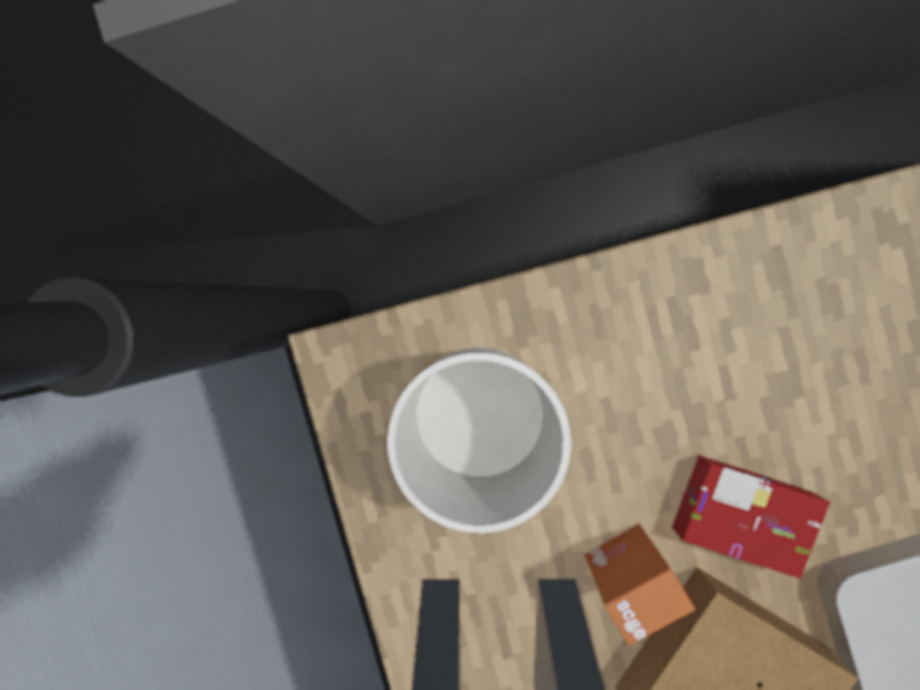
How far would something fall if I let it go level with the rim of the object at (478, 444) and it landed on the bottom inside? Approximately 3.4 inches.
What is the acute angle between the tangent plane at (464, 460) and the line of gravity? Approximately 90°.
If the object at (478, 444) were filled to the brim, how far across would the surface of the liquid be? Approximately 4.1 inches.
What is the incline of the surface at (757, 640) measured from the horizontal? Approximately 0°.
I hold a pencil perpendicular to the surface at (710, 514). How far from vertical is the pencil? Approximately 0°.
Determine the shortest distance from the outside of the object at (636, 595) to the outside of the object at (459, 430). Approximately 3.1 inches.
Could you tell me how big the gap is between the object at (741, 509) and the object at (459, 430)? Approximately 4.4 inches.
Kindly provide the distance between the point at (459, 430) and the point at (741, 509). Approximately 8.3 inches.
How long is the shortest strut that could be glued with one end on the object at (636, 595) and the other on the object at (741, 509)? Approximately 0.7 inches.
